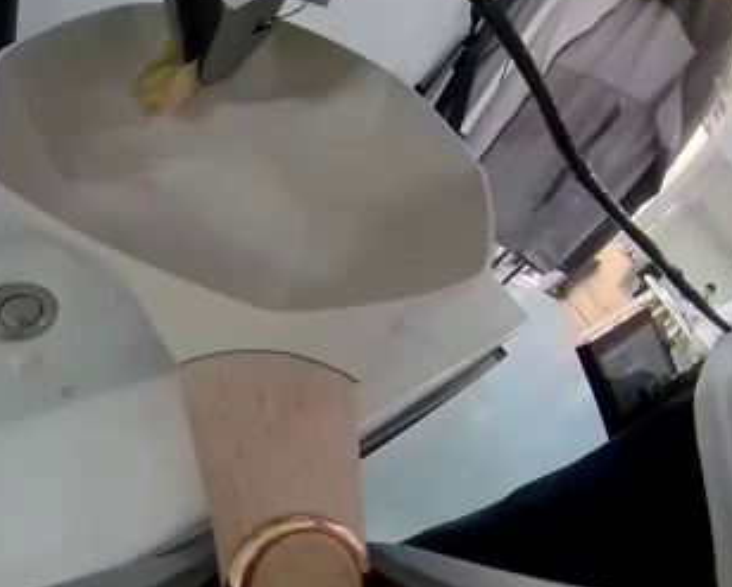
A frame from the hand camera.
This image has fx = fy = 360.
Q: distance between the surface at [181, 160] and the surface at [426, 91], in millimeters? Approximately 449 mm.
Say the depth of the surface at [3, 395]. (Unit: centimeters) Approximately 15.1 cm.
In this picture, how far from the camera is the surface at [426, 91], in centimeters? Approximately 56.9 cm.
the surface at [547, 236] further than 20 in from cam Yes.
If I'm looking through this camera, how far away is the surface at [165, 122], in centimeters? Approximately 25.5 cm.
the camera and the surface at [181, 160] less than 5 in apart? No.
